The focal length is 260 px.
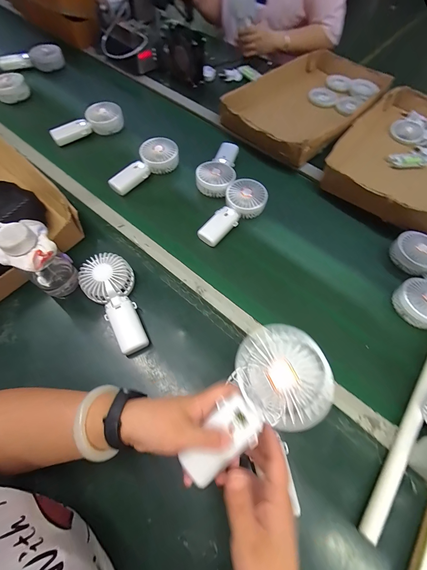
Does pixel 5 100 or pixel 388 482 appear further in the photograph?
pixel 5 100

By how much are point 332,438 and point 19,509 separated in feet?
1.241

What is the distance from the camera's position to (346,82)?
845 millimetres

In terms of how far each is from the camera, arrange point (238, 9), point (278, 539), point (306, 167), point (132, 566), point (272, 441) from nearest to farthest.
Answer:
point (278, 539)
point (272, 441)
point (132, 566)
point (306, 167)
point (238, 9)

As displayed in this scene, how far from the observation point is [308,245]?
1.780 feet

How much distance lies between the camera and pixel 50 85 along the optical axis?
0.697m

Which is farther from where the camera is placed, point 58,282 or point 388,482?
point 58,282

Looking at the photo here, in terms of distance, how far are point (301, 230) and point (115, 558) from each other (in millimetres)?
599

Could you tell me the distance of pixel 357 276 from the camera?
0.513 m

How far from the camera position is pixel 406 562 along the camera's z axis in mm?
316

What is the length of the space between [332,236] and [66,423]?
56.2 centimetres

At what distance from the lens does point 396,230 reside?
54.8cm

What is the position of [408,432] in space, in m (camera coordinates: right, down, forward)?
(0.279, 0.210, 0.366)

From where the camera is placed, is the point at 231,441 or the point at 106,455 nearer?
the point at 231,441

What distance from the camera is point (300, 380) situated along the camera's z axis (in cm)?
24.5

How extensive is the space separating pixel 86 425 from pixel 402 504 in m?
0.424

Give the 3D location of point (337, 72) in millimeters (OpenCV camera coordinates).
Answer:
(418, -716, 862)

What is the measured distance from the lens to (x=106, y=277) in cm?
43.1

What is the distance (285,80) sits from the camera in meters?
0.787

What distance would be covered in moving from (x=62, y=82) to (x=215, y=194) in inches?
22.55

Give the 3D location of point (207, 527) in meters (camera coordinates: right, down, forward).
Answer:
(-0.007, 0.312, 0.329)

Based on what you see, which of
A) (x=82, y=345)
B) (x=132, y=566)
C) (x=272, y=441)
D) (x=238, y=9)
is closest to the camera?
(x=272, y=441)

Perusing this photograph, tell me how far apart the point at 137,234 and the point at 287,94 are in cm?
66.0
